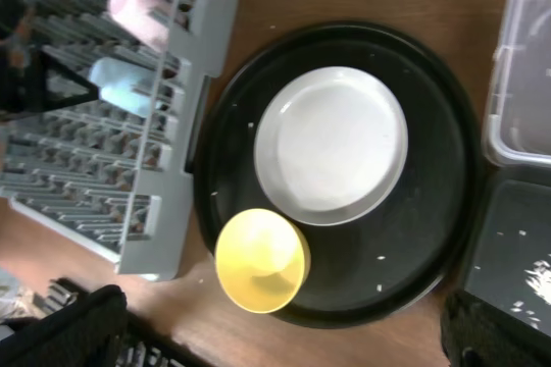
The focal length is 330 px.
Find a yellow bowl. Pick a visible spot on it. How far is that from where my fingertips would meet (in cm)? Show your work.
Where the fingertips would meet: at (281, 304), depth ~ 9.5 cm
Yellow bowl: at (262, 250), depth ~ 43.7 cm
Forward = object depth - fingertip depth = 43.7 - 9.5 = 34.2 cm
Right of the fingertips ~ -2.5 cm
Down from the fingertips ~ 5.4 cm
Total distance = sqrt(forward**2 + right**2 + down**2) = sqrt(34.2**2 + (-2.5)**2 + 5.4**2) = 34.7 cm
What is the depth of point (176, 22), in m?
0.427
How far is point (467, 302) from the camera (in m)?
0.083
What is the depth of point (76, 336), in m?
0.073
